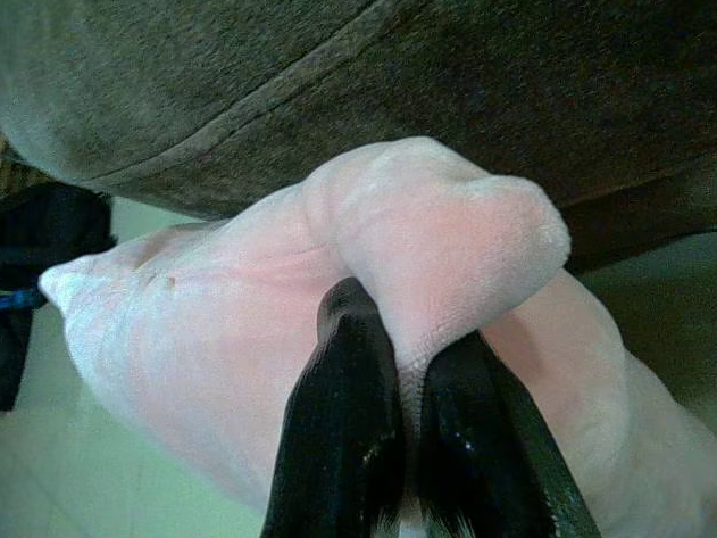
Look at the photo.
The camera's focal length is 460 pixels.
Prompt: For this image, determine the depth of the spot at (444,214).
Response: Approximately 6.8 cm.

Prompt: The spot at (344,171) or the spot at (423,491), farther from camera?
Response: That's the spot at (344,171).

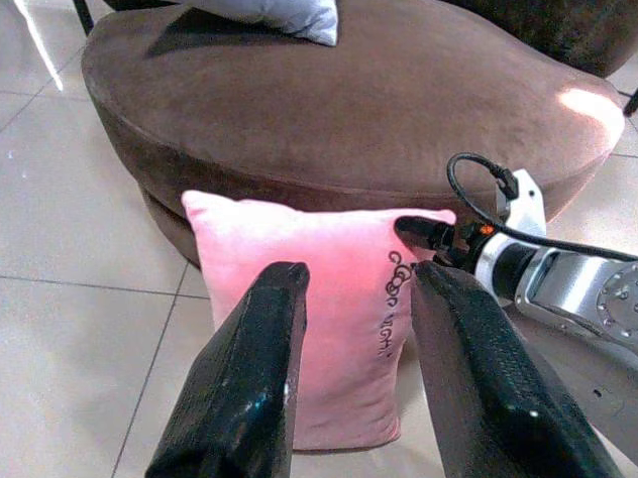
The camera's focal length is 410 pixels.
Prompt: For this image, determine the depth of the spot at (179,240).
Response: Approximately 75.2 cm.

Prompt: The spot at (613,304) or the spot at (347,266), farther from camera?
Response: That's the spot at (347,266).

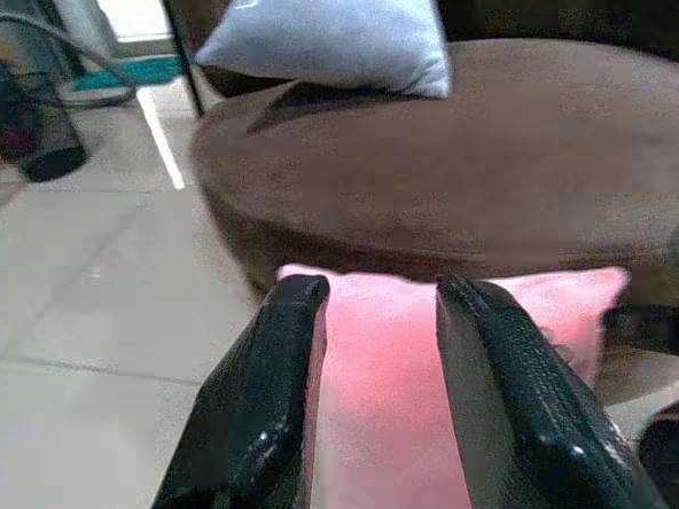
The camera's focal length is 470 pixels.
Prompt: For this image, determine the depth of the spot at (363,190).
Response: Approximately 45.7 cm.

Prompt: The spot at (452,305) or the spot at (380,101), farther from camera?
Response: That's the spot at (380,101).

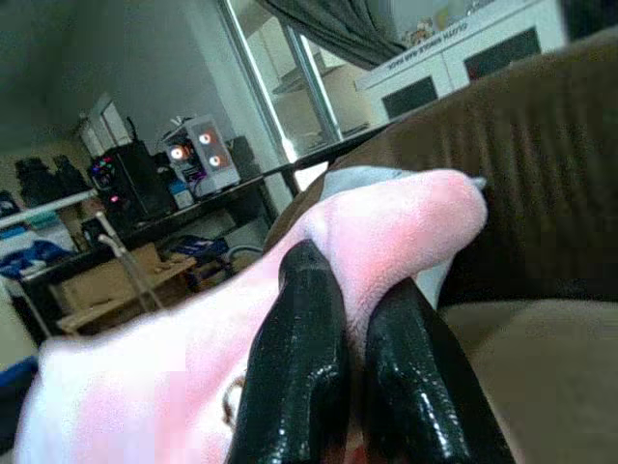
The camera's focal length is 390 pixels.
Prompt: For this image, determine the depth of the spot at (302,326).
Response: Approximately 6.2 cm.

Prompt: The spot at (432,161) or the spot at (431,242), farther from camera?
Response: That's the spot at (432,161).

